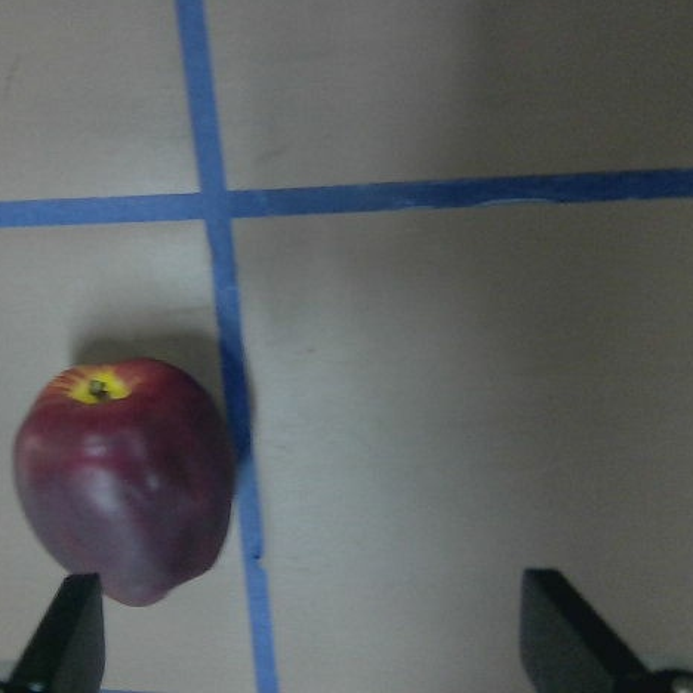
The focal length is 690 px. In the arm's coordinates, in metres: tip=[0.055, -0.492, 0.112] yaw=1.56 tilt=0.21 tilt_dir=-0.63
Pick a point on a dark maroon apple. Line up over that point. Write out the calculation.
Dark maroon apple: pixel (123, 455)
Going straight down, the gripper lands at: (324, 401)
Error right in the image ≈ -0.063 m
Error up in the image ≈ 0.002 m
Image right, in the arm's axes = (cos(yaw), sin(yaw)) = (cos(1.56), sin(1.56)) = (0.011, 1.000)
Image up, in the arm's axes = (-sin(yaw), cos(yaw)) = (-1.000, 0.011)
Move = error right · image right + error up · image up = -0.063 · (0.011, 1.000) + 0.002 · (-1.000, 0.011) = (-0.003, -0.063) m
Goal = tip + move = (0.055, -0.492) + (-0.003, -0.063) = (0.052, -0.555) m
Length of the move = √((-0.003)² + (-0.063)²) = 0.063 m
Lined up before the move (within 0.02 m)? 0.063 ≥ 0.02, so no
